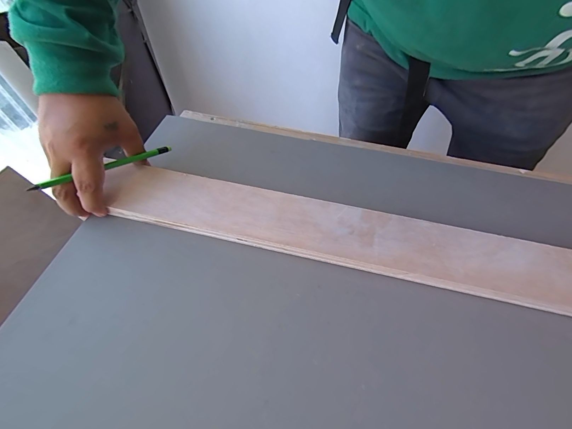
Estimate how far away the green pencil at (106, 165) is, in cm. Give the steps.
Opposite edges: (25, 190), (170, 148)
Physical size parallel to the image plane ≈ 17.4 cm
Size in the image = √((170 − 25)² + (190 − 148)²) = 151 px
Focal length ≈ 270 px
Distance = focal length × physical size / size in the image = 270 × 17.4 / 151 = 31.1 cm
